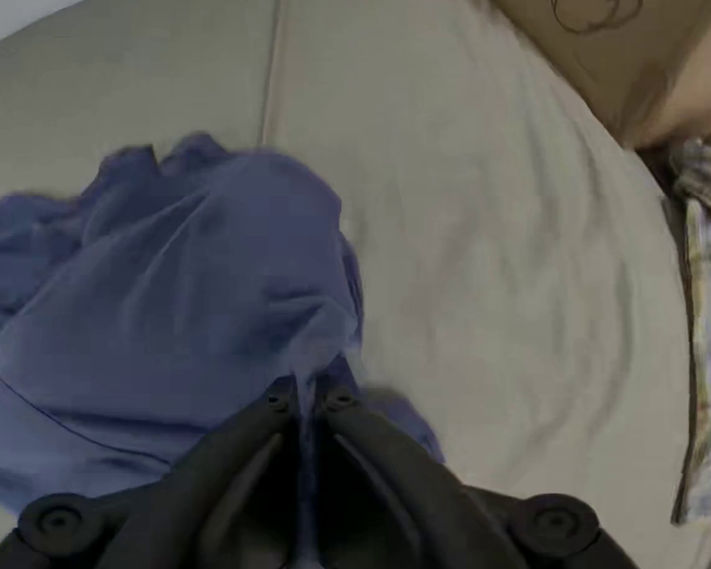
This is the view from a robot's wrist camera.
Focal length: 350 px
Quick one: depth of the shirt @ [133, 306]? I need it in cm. ~17.7 cm
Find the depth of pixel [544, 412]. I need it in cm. ~19.2 cm
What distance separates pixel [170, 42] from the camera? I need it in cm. ~28.6 cm
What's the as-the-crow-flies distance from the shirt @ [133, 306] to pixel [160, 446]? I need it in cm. ~8.2 cm
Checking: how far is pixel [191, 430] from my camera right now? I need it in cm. ~16.2 cm
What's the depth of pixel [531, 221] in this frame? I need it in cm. ~23.8 cm
